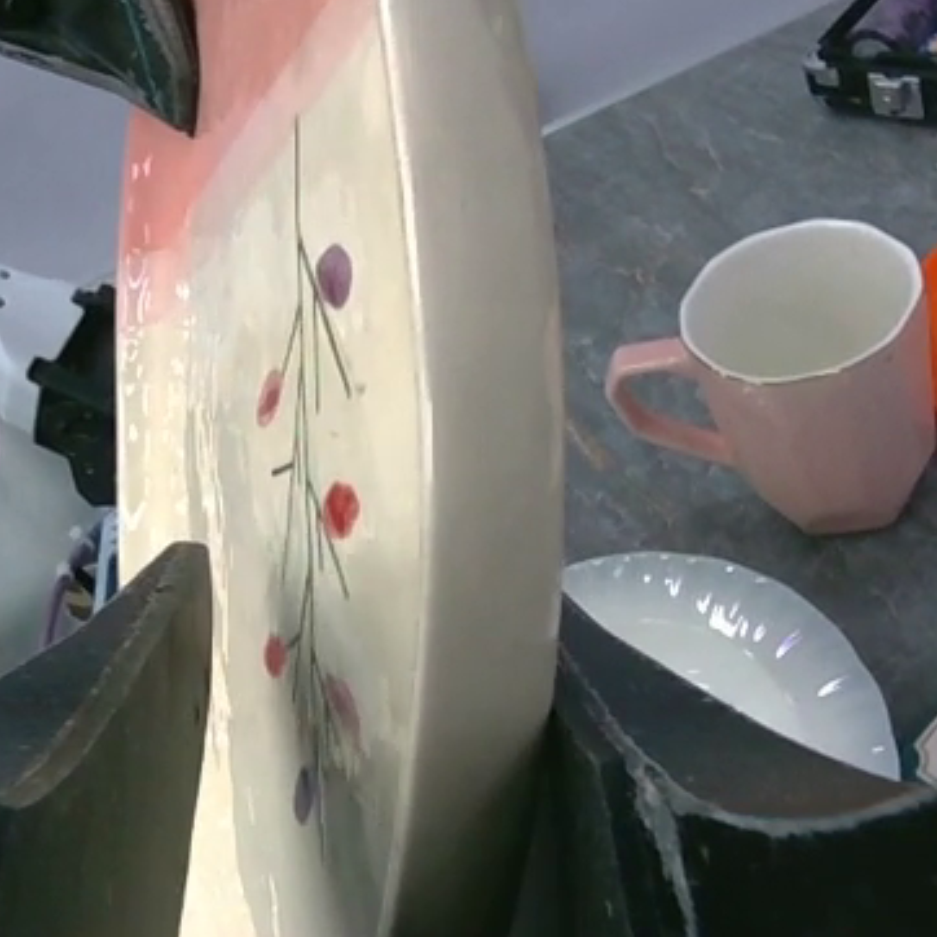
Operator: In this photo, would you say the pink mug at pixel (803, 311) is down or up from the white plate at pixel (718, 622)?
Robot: up
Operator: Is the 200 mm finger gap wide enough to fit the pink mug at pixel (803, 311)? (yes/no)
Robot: Yes.
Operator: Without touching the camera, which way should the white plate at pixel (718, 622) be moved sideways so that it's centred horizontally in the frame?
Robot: left
